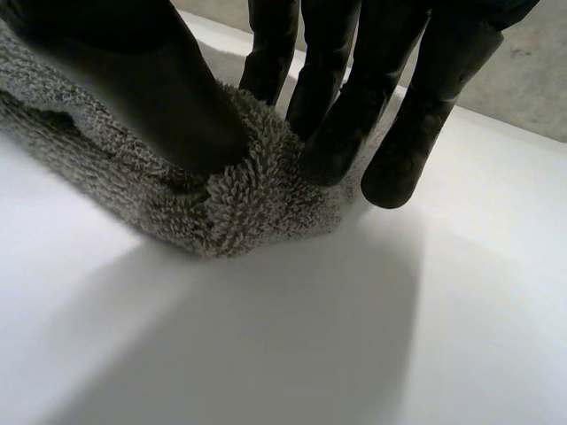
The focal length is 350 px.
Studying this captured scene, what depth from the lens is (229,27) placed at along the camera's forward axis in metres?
0.750

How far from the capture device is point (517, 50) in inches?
22.42

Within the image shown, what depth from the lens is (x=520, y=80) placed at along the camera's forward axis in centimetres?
58.4

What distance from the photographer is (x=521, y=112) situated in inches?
23.63

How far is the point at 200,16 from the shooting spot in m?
0.768

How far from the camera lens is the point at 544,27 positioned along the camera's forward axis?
1.789 feet

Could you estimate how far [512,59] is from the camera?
22.71 inches

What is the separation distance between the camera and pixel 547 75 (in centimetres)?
56.6
